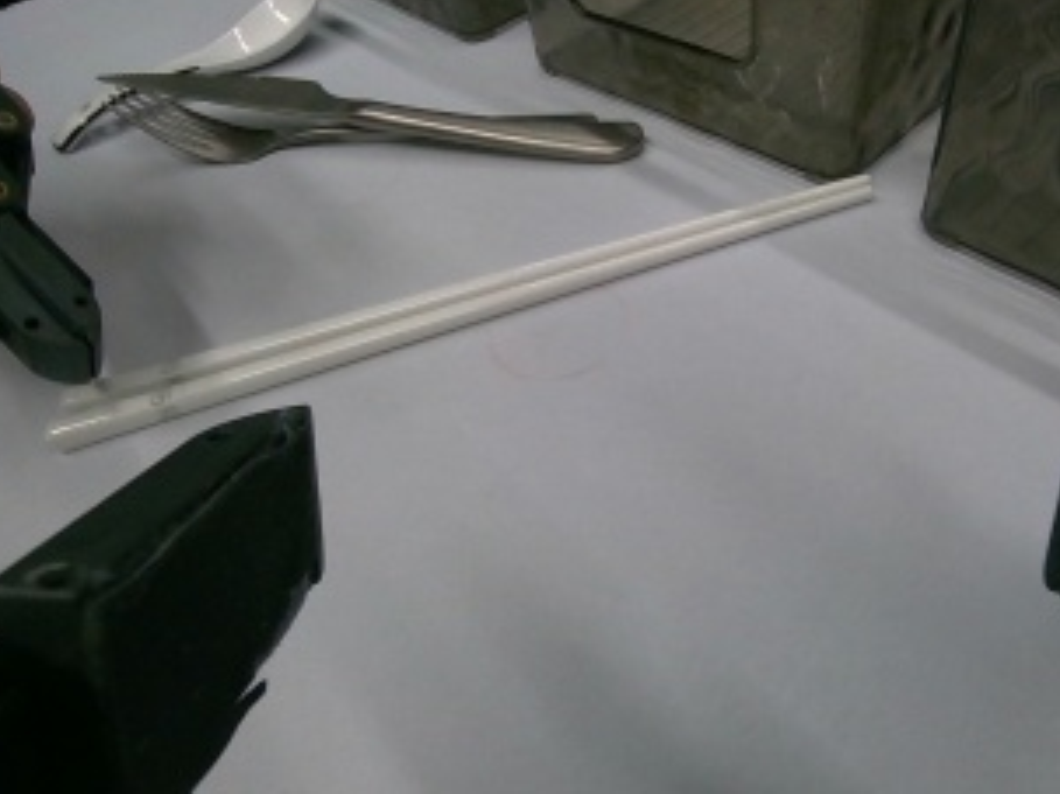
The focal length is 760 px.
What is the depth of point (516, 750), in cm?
14.3
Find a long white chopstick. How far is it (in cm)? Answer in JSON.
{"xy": [134, 400], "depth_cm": 22.1}
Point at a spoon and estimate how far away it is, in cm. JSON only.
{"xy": [274, 26], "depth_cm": 36.1}
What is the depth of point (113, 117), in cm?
34.1
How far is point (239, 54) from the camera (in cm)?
35.8
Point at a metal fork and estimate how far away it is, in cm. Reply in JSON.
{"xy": [211, 138], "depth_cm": 30.2}
